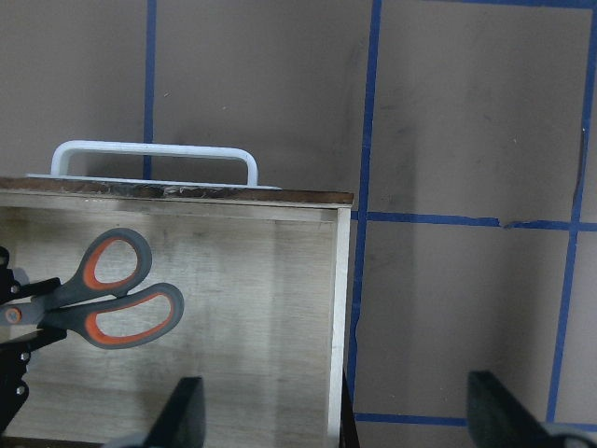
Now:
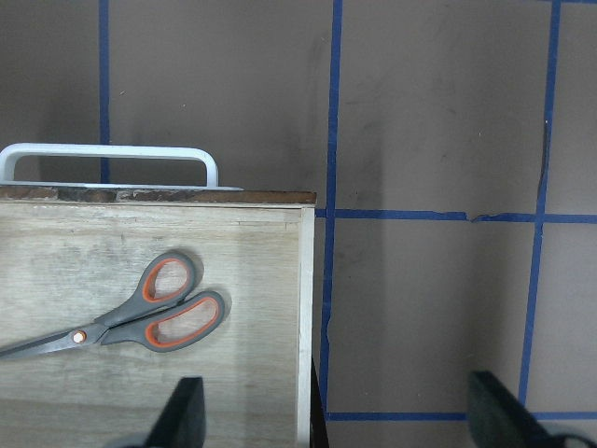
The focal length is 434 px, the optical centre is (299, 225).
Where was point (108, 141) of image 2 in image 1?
[151, 140]
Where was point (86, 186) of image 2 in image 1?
[135, 182]
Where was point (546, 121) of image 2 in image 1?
[583, 129]
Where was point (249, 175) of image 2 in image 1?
[284, 176]
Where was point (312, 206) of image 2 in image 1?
[349, 207]
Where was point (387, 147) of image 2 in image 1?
[421, 151]
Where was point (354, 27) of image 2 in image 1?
[392, 34]
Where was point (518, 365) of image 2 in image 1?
[548, 374]
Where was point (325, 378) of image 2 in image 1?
[352, 378]
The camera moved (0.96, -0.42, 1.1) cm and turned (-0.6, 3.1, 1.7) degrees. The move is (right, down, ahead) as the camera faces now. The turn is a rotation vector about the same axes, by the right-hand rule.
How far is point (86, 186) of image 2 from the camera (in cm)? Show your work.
Same point in image 1: (135, 182)
Lens distortion: small
Corrected for the turn = (135, 182) rotated by (0.6, -3.1, -1.7) degrees = (106, 182)
Disparity in x = 106 - 86 = 20 px
Pixels from centre = 106 - 299 = -193 px
Depth = (focal length * move right - pixels from centre * move ahead) / disparity = (434 * 0.96 - (-193) * 1.1) / 20 = (416.64 - (-212.3)) / 20 = 628.94 / 20 = 31.4 cm
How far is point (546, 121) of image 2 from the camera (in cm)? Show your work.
Same point in image 1: (583, 129)
Lens distortion: small
Corrected for the turn = (583, 129) rotated by (0.6, -3.1, -1.7) degrees = (548, 120)
Disparity in x = 548 - 546 = 2 px, too small to triangulate
Estimated depth: about 47.6 cm
